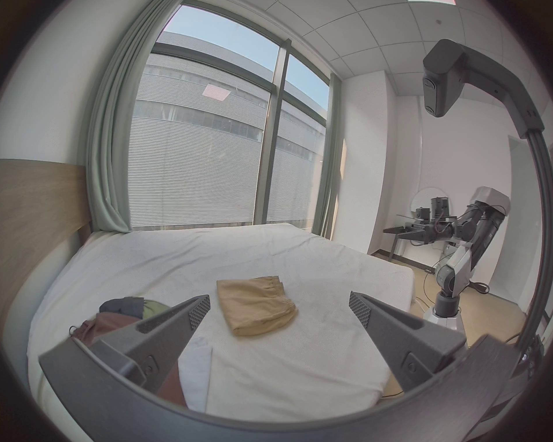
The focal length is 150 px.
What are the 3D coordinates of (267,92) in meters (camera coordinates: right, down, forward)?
(-0.105, -1.529, 1.451)

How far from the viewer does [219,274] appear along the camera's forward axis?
63.8 centimetres

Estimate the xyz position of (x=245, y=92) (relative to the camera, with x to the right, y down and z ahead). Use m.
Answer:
(-0.330, -1.388, 1.296)

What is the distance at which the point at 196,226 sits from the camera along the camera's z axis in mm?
1323

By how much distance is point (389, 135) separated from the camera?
1621 mm

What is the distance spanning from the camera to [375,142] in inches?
66.60

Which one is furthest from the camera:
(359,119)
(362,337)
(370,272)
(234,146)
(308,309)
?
(359,119)

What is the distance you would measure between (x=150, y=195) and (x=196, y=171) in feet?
1.478

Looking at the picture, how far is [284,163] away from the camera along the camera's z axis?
5.753 feet

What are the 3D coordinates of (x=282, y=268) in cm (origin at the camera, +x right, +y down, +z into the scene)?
(3.1, 25.3, 77.9)

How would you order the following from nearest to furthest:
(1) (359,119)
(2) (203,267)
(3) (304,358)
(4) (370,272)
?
(3) (304,358) < (2) (203,267) < (4) (370,272) < (1) (359,119)

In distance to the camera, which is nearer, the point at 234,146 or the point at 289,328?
the point at 289,328

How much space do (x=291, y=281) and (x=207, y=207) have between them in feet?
3.566

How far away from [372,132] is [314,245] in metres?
1.836

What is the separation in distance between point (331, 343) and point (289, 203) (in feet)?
5.545

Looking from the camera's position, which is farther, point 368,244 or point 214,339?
point 368,244

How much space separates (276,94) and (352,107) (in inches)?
50.70

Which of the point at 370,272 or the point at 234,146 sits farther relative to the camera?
the point at 234,146

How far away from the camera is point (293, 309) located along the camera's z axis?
464mm

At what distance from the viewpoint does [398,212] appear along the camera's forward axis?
2.079 m

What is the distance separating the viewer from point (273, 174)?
168.6 cm

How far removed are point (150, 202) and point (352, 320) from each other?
1.519 meters

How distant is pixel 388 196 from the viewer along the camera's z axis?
1.993 m
